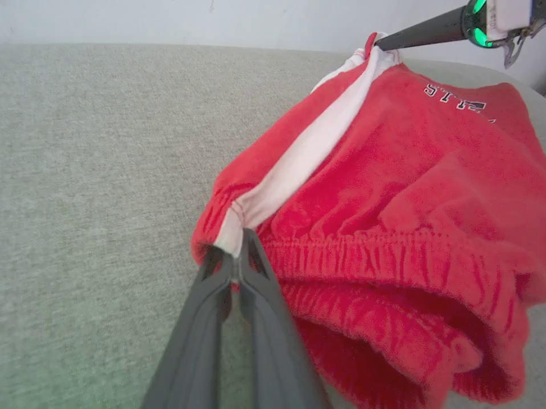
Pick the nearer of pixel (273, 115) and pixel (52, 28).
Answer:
pixel (273, 115)
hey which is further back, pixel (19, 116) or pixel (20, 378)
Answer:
pixel (19, 116)
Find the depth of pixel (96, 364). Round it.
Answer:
8 cm
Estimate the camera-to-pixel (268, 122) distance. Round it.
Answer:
18 cm
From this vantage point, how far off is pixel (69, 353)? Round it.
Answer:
8 cm
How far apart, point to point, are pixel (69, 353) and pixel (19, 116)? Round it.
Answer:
13 cm
